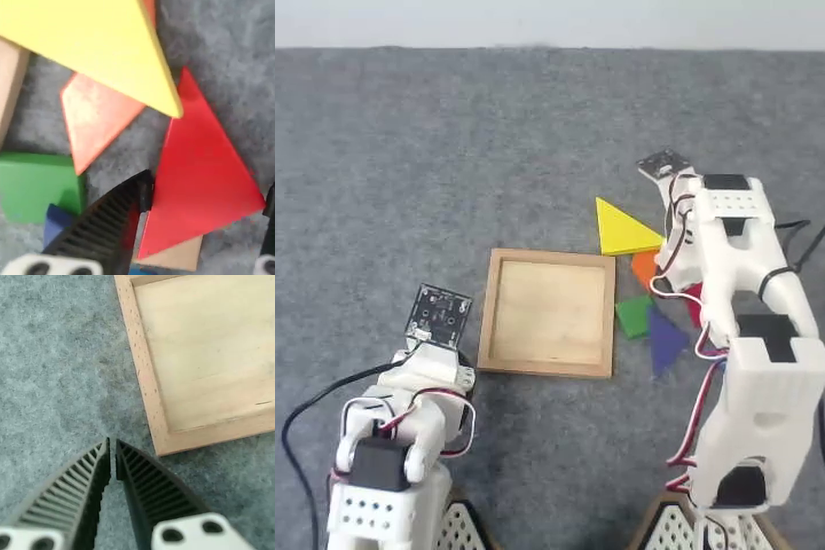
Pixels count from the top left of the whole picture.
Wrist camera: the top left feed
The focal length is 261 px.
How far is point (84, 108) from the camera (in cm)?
9.4
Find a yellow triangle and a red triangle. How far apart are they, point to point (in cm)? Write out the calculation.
Yellow triangle: pixel (92, 46), depth: about 7.7 cm
Red triangle: pixel (205, 167), depth: about 10.7 cm
Gap across the image: about 5.4 cm
Depth gap = 10.7 - 7.7 = 3.0 cm
Distance = sqrt(gap across the image^2 + depth gap^2) = sqrt(5.4^2 + 3.0^2) = 6.2 cm
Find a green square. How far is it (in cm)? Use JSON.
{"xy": [31, 184], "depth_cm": 11.4}
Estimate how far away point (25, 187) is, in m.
0.12
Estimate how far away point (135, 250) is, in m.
0.14
